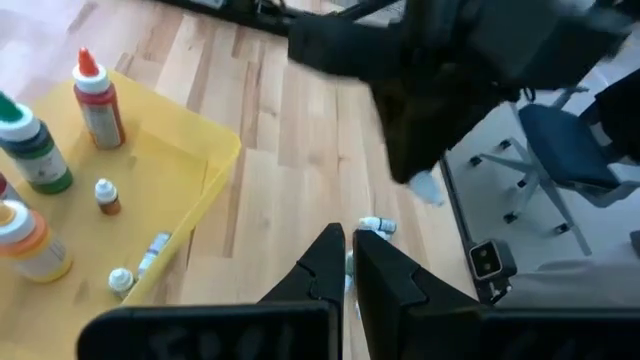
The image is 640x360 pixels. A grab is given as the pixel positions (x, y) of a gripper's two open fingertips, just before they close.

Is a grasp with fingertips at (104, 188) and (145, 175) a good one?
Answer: No

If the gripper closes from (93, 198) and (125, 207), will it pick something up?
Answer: Yes

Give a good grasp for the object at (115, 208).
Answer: [[86, 210], [130, 196]]

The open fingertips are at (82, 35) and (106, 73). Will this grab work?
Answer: No

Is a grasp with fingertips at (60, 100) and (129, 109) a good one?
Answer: No

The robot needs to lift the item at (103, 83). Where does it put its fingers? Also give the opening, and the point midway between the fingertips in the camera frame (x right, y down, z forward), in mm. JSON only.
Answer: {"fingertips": [[56, 76], [124, 83]], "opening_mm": 54, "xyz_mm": [-221, -98, 306]}

